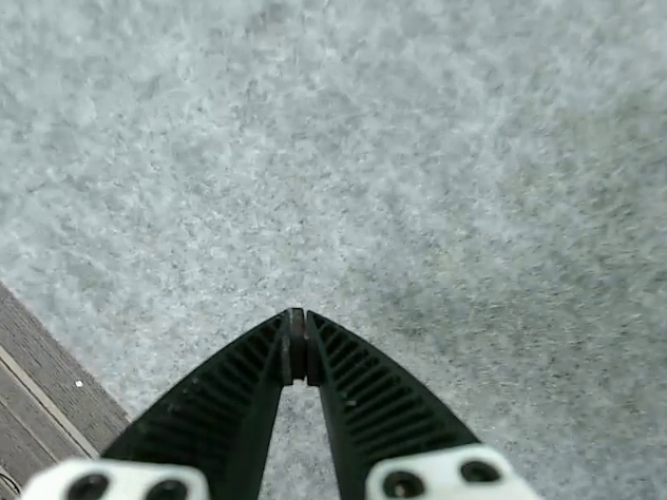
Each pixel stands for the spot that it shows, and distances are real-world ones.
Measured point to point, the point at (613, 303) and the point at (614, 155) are 4.5 centimetres apart.
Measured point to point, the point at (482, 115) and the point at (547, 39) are 2.6 centimetres apart.
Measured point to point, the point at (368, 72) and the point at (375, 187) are 3.4 centimetres apart.
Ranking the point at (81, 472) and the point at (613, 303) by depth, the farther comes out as the point at (613, 303).
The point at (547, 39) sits 13.6 centimetres from the camera.
